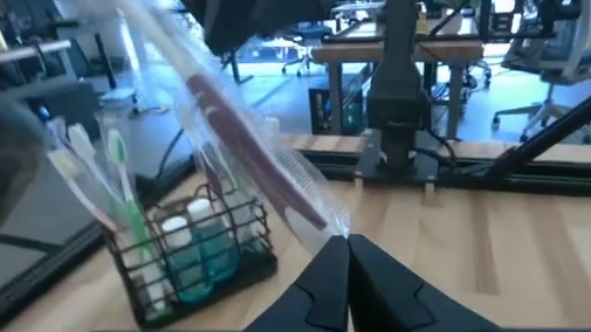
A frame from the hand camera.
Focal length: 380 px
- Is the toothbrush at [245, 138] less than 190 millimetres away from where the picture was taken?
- Yes
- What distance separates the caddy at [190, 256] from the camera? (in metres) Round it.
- About 0.38 metres
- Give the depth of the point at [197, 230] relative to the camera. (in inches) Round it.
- About 15 inches
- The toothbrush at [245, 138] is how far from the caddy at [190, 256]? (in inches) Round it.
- About 12 inches
